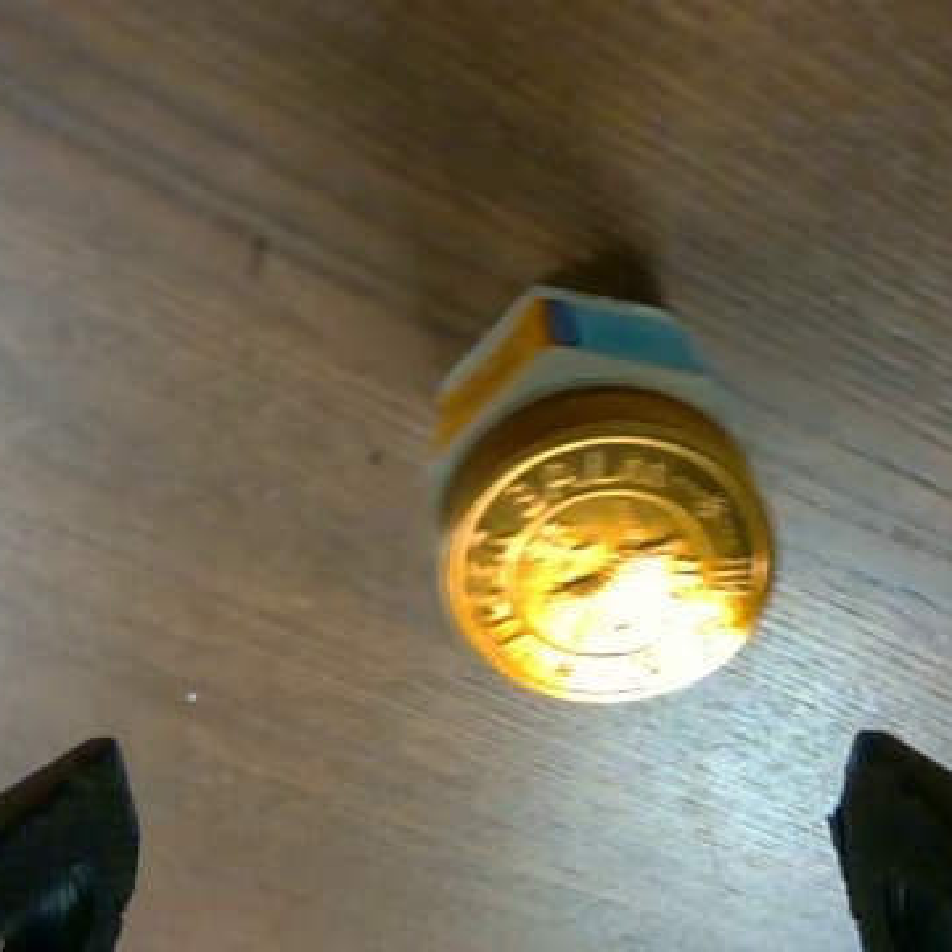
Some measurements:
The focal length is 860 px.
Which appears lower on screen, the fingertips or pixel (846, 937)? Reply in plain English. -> Pixel (846, 937) is lower in the camera image.
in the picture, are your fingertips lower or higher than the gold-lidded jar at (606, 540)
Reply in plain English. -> The fingertips are lower in the picture.
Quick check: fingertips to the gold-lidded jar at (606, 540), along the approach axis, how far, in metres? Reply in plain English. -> Along the gripper's pointing direction, the gold-lidded jar at (606, 540) lies ahead of the fingertips by 0.010 metres.
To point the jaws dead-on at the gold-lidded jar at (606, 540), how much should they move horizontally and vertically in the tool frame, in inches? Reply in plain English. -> Aligning the claw with the gold-lidded jar at (606, 540) in the tool frame takes 0.5 inches to the right and 1.0 inches up.
